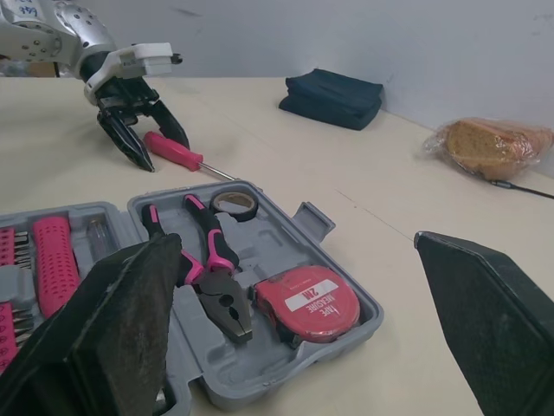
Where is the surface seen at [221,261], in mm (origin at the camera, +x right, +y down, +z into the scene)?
(-39, 36, 235)

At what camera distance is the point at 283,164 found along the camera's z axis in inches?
17.31

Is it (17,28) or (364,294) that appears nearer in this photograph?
(364,294)

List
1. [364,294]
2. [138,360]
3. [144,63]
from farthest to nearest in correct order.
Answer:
[144,63] → [364,294] → [138,360]

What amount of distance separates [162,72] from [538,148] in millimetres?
498

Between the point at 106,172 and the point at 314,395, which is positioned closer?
the point at 314,395

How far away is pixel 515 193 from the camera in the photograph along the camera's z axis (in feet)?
1.57

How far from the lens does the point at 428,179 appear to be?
18.55 inches

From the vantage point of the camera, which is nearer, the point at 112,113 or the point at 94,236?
the point at 94,236

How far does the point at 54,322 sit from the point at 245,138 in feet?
1.51

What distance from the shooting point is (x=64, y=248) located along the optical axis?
9.04 inches

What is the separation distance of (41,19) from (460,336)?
44.1 cm

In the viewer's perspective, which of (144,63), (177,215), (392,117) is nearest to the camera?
(177,215)

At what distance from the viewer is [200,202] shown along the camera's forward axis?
0.30 meters

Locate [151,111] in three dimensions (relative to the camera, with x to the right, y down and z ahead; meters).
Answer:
(-0.152, -0.117, 0.410)

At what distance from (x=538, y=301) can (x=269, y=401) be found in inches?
6.03

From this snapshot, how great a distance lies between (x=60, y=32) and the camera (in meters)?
0.35

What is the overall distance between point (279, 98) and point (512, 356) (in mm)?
707

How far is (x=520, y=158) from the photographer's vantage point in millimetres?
458

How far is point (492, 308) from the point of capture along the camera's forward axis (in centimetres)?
6.6

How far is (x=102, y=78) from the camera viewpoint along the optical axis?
0.36 metres

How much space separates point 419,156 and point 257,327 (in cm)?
44.1

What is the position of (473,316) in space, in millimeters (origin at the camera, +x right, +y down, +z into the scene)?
(42, 23, 72)
